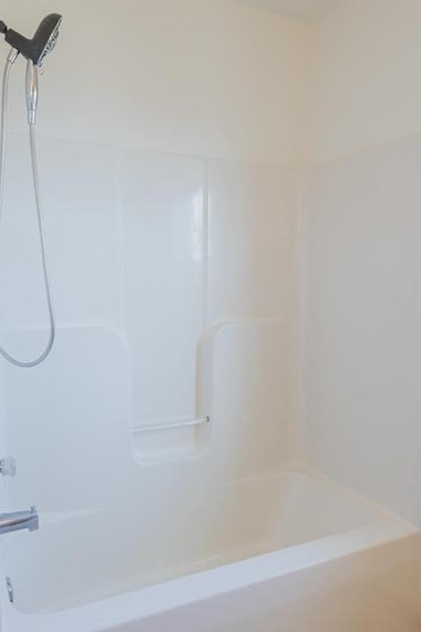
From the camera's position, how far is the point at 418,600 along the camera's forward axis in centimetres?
173

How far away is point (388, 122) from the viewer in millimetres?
1842

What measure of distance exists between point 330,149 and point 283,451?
4.57ft

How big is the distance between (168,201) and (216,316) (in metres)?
0.53

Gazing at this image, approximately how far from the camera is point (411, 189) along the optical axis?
1.74 m

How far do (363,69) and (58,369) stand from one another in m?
1.66

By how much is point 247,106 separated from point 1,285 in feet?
4.16

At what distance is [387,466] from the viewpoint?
6.03ft

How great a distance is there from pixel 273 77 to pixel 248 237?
710 mm

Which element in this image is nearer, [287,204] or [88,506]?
[88,506]

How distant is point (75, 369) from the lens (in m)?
1.78

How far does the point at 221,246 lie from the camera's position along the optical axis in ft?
6.83

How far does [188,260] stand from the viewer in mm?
2020

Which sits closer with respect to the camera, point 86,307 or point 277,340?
point 86,307

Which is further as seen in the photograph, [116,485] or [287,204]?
[287,204]

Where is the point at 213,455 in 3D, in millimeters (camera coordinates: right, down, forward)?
(10, 617, 2097)

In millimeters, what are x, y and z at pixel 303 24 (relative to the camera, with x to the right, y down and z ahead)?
(409, -1289, 2194)

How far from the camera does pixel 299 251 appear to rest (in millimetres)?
2265

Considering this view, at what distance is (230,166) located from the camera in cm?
208

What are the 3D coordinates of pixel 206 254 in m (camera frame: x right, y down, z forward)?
(-0.02, -0.26, 2.05)

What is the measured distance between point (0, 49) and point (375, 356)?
1.73 meters
